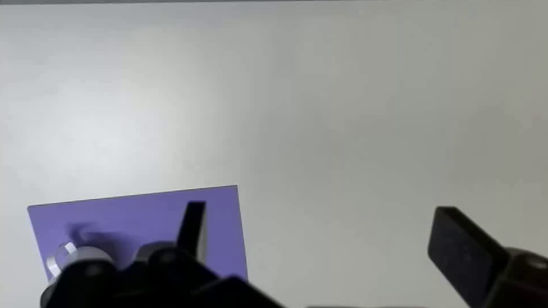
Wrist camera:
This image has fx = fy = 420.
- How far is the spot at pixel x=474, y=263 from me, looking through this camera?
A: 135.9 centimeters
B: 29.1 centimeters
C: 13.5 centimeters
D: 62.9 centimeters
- C
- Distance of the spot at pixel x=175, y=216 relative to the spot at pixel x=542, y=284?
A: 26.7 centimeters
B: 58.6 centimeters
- B
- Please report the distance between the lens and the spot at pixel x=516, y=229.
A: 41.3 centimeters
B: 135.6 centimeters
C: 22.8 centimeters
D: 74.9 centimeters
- D
